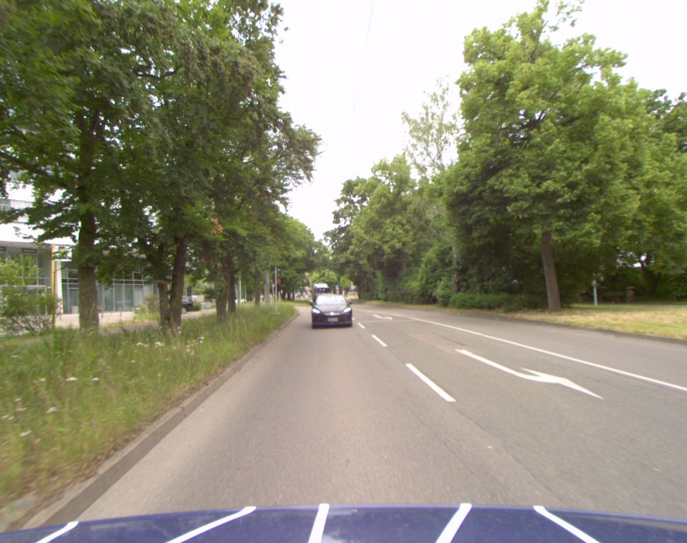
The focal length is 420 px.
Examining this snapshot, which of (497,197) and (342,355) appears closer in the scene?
(342,355)

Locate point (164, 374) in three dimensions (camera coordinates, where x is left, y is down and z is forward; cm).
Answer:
(300, 172, 679)

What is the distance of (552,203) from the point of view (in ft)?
53.3

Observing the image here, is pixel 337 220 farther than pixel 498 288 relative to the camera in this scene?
Yes

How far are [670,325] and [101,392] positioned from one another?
1663 centimetres

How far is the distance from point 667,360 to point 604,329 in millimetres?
4840

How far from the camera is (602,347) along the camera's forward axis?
11.3 metres

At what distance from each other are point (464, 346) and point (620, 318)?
26.4 feet

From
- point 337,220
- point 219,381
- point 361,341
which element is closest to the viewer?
point 219,381

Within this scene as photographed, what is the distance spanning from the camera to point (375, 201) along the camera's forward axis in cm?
3874

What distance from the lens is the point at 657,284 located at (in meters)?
29.3

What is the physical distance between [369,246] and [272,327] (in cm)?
2161

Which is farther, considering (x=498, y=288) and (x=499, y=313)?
(x=498, y=288)

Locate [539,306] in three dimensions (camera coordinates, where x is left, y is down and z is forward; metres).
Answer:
(-9.62, 1.75, 21.08)

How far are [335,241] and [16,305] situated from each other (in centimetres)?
4163

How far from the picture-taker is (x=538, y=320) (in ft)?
59.0

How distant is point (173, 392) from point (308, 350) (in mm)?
6478

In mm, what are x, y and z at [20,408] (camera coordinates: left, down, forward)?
(3718, 1577, 4576)

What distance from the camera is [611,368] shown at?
863 centimetres

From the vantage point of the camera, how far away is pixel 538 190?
1650 centimetres

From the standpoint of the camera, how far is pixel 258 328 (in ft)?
41.1

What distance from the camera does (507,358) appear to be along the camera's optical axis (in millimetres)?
10145

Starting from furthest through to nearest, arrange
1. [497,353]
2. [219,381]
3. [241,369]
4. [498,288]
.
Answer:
[498,288] > [497,353] > [241,369] > [219,381]
